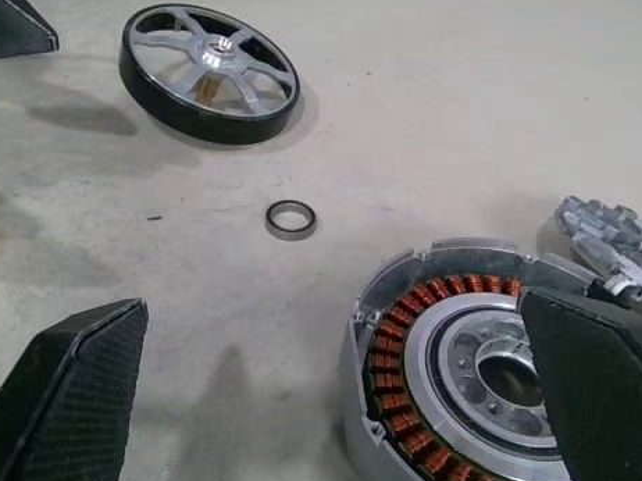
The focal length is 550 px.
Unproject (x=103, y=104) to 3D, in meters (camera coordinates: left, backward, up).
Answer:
(0.098, -0.244, 0.061)

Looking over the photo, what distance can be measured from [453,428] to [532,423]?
2.1 centimetres

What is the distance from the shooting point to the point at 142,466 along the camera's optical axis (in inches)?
5.29

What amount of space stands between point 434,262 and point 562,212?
0.076 metres

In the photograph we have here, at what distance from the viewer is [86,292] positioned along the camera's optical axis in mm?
174

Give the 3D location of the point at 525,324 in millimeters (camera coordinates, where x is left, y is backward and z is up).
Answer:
(-37, -101, -15)

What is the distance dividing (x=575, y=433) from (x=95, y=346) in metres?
0.072

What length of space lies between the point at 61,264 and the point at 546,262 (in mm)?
160

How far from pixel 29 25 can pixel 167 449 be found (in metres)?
0.147

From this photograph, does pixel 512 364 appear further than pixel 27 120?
No

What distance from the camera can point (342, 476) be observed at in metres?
0.144

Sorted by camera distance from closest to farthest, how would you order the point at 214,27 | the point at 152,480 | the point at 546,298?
1. the point at 546,298
2. the point at 152,480
3. the point at 214,27

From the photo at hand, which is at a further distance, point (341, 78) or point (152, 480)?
point (341, 78)

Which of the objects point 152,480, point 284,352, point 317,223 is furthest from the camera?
point 317,223

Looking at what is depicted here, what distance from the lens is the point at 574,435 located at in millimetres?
83

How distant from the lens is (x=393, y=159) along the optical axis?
0.248m

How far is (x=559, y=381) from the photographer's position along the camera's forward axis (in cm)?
8.8

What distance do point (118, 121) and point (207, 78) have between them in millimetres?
44

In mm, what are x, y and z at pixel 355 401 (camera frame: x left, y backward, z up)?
(-8, -137, -41)

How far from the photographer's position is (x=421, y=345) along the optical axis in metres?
0.151

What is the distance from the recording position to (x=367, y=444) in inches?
5.19

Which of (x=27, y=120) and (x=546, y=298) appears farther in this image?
(x=27, y=120)

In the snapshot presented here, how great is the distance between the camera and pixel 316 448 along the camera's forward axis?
0.147 m
